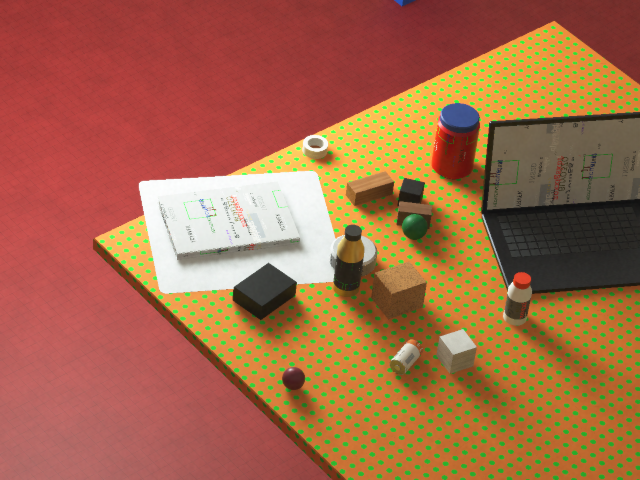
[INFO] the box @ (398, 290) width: 0.10 m.
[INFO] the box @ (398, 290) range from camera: 4.22 m.
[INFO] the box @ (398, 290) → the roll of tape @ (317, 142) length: 0.48 m.
